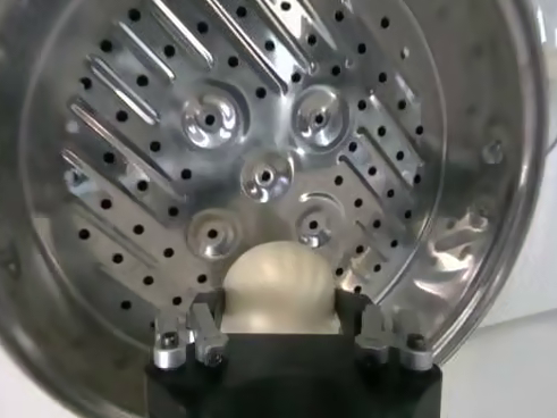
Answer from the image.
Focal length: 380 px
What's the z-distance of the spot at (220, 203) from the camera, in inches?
The range from the camera to the spot at (220, 203) is 9.7 in.
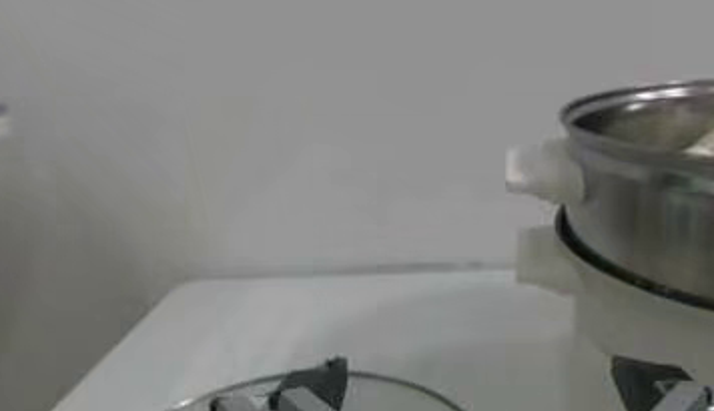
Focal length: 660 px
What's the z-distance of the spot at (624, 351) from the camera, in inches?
The range from the camera to the spot at (624, 351) is 13.5 in.
